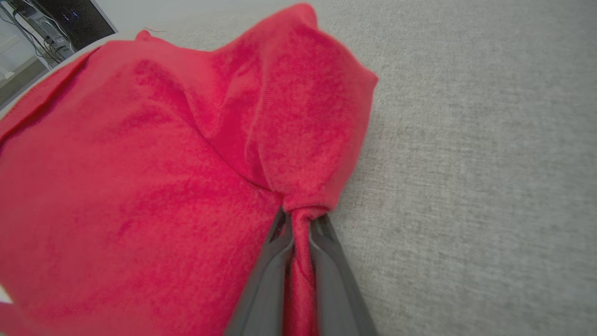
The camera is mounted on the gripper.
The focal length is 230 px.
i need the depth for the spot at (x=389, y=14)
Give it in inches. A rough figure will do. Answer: It's 7in away.
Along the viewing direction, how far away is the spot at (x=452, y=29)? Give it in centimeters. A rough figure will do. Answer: That's 14cm.
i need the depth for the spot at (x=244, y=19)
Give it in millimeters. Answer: Around 230mm.
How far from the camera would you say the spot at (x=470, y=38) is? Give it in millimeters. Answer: 126mm, roughly.
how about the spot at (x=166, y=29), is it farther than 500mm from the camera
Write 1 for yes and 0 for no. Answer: 0
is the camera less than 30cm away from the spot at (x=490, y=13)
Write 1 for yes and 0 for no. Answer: 1
